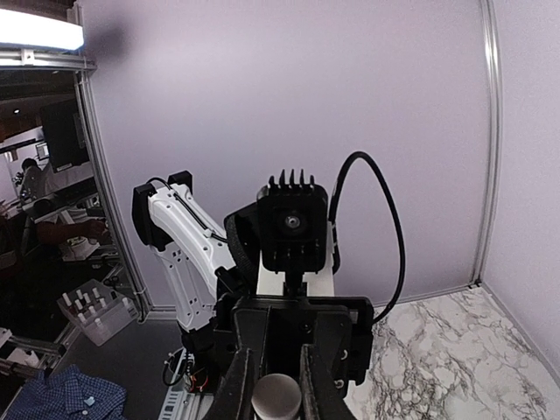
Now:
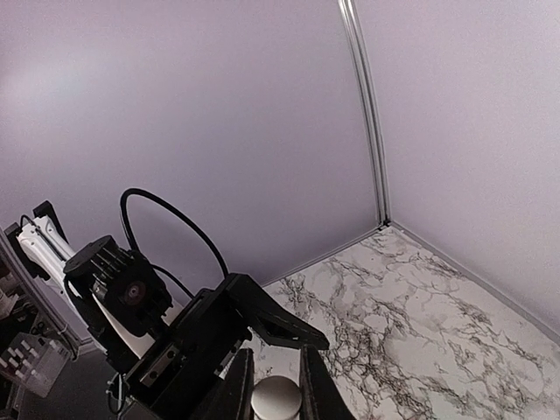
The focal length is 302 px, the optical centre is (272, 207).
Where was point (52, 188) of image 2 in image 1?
[176, 160]
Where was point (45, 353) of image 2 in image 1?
[114, 307]
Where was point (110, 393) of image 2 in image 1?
[168, 364]
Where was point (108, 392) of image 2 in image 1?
[166, 363]
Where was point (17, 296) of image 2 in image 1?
[98, 244]
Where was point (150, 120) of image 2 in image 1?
[291, 124]
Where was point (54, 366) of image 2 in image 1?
[119, 321]
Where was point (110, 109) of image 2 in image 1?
[254, 103]
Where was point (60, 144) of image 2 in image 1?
[196, 122]
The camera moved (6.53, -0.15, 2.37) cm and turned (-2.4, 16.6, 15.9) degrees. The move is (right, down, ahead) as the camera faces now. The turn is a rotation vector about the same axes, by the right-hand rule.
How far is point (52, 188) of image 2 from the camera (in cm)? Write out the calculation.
Same point in image 1: (176, 160)
Lens distortion: too large to triangulate
Depth ≈ 57.3 cm
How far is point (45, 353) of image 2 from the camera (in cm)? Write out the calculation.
Same point in image 1: (114, 307)
Lens distortion: too large to triangulate
Depth ≈ 60.9 cm
